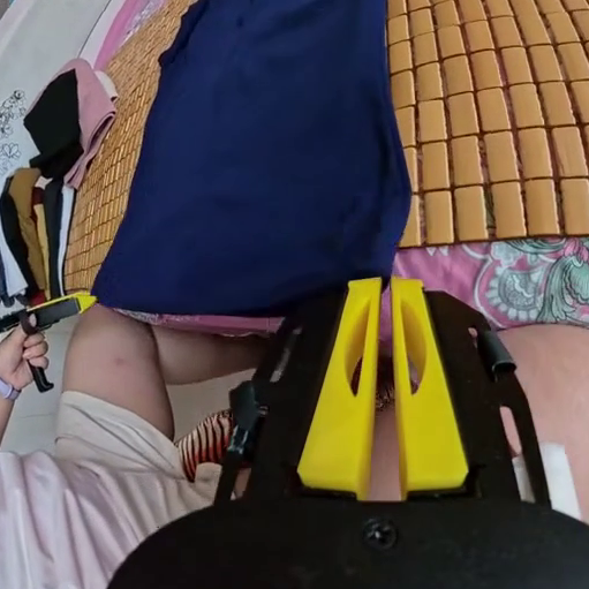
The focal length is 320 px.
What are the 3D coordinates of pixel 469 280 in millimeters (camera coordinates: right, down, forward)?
(122, -9, 205)

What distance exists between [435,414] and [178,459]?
465 mm

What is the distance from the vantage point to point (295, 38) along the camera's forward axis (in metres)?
0.322

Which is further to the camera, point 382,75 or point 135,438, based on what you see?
point 135,438

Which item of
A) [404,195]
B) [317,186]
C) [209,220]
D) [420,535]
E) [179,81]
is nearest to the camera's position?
[420,535]

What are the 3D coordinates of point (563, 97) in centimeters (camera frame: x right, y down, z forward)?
(18.5, -14.6, 15.1)

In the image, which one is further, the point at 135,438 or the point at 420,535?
the point at 135,438

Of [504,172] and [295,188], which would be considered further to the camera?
[295,188]

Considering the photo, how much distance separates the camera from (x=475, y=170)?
0.638 feet

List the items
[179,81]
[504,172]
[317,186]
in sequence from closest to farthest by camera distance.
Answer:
[504,172] → [317,186] → [179,81]

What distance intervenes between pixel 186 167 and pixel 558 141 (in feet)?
1.380

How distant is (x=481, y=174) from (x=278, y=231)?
0.608 feet

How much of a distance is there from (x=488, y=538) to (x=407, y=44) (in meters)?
0.344

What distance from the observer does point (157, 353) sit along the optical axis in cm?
62.2

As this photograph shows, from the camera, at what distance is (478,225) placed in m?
0.193

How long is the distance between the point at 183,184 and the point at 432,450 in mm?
430

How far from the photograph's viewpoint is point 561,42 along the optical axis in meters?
0.146

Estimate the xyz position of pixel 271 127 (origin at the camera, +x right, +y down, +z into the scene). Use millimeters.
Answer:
(-32, -177, 325)

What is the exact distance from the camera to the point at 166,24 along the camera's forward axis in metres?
0.649

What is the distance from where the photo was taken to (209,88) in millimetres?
413

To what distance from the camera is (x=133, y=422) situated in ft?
1.490

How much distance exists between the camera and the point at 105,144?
28.51 inches

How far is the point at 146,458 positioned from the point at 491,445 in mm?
485
